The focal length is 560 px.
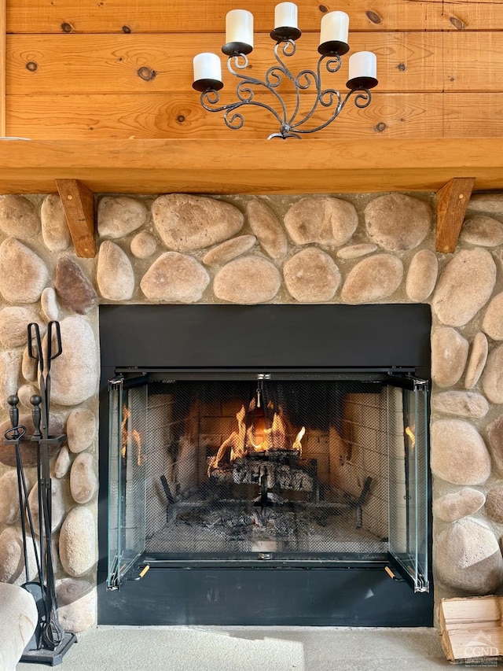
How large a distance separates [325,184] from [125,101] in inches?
30.0

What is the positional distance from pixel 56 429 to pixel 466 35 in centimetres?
195

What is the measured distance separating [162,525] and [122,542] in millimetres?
183

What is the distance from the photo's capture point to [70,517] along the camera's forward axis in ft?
6.24

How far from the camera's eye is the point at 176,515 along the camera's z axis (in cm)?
210

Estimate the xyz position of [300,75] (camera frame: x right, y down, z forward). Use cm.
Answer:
(16, -83, 181)

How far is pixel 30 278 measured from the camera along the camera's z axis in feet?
6.19

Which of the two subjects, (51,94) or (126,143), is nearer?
(126,143)

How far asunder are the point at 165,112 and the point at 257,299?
2.35ft

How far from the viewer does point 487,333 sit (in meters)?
1.89

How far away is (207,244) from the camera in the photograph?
6.22ft

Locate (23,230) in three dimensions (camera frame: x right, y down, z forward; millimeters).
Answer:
(-769, -356, 1903)

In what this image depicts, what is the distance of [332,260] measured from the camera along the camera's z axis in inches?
75.2

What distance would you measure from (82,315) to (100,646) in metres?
1.08

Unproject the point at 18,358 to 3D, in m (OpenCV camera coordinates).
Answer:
(-0.79, 0.08, 1.91)

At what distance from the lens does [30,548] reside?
6.23ft

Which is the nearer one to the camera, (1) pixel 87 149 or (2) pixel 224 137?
(1) pixel 87 149

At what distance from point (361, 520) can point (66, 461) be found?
3.52ft

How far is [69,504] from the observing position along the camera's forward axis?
1.93 metres

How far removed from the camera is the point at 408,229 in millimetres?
1877
